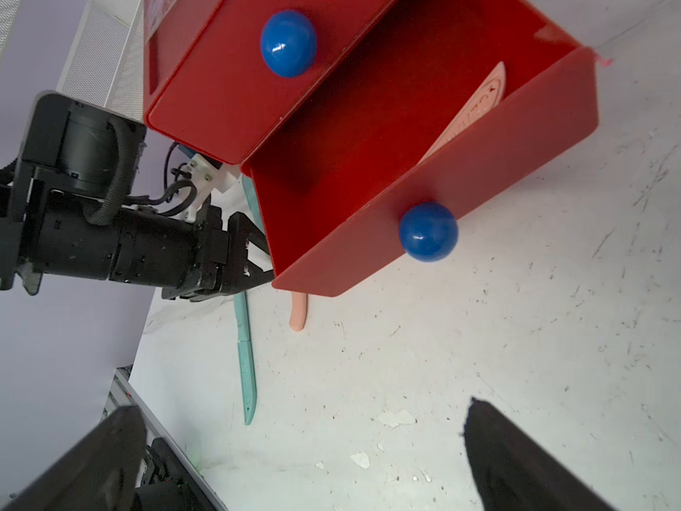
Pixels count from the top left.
Prompt: Check the distance from my fingertips to the blue knob at (289, 38). Tell me briefly.
Response: The gap is 16.3 centimetres.

